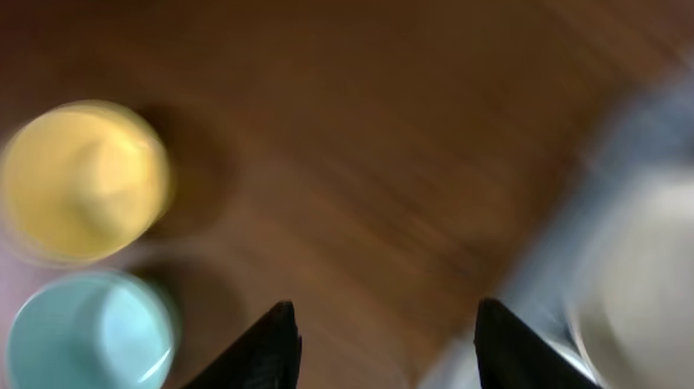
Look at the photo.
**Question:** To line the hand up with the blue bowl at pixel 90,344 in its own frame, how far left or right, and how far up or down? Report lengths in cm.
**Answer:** Left by 25.9 centimetres; down by 21.2 centimetres

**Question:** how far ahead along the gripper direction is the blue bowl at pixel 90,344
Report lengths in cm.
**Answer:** 17.9 centimetres

